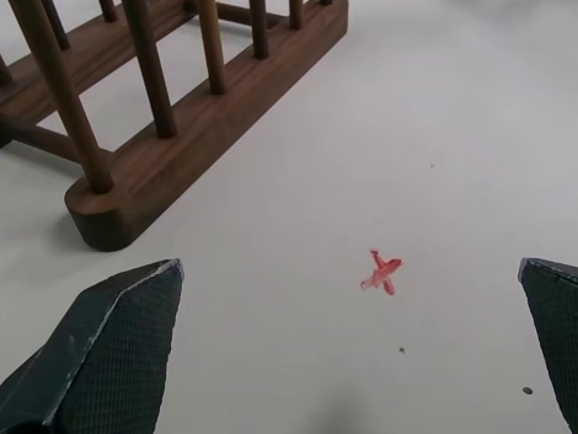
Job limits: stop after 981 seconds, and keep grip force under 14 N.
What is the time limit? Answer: 981 seconds
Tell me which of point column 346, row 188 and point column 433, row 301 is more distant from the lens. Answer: point column 346, row 188
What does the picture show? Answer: A dark wooden rack with upright pegs stands on a white surface marked with a red X, with two dark gripper fingers at the edges.
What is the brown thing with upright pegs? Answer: A wooden rack.
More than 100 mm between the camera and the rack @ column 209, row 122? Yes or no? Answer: yes
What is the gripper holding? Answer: Nothing; it's open and empty.
